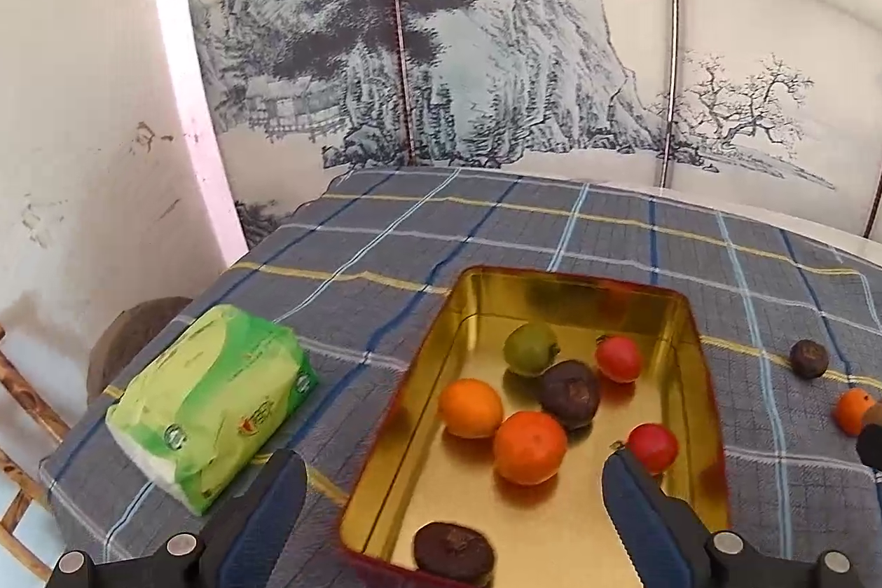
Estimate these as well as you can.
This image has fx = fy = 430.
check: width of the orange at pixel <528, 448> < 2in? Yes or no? Yes.
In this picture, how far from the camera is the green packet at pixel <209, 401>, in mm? 228mm.
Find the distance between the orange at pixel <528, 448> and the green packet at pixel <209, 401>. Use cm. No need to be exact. 19cm.
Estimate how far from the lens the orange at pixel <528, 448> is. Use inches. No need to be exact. 9in.
